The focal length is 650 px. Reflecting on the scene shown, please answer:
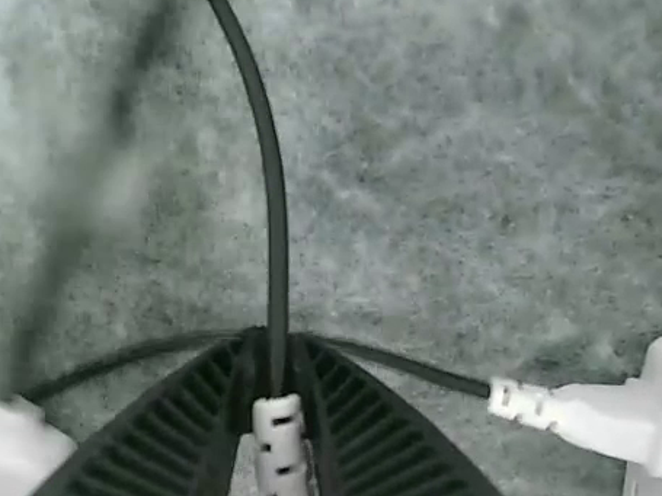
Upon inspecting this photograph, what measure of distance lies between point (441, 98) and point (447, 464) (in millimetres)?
83

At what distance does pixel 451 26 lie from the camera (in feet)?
0.465

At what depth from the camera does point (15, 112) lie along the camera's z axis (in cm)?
14.7

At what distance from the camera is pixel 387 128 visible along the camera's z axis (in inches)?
5.80

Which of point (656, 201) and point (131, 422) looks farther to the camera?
point (656, 201)

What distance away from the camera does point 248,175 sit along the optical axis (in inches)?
5.91

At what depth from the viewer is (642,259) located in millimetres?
155

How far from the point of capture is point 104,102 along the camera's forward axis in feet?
0.480

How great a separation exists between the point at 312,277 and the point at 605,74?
0.080 m

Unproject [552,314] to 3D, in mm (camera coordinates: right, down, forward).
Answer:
(53, 16, 158)

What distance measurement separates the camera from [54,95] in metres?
0.146

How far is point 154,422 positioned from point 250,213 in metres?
0.065

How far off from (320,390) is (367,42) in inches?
3.00

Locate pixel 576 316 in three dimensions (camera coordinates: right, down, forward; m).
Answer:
(0.059, 0.016, 0.158)

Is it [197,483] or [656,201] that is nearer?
[197,483]

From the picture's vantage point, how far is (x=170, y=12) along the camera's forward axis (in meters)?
0.142

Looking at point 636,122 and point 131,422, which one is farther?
point 636,122

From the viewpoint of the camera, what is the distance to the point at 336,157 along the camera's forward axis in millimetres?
149

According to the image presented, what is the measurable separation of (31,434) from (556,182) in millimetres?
137

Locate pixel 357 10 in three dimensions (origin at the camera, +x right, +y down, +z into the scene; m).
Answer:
(0.006, -0.051, 0.141)

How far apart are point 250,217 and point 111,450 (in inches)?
2.82
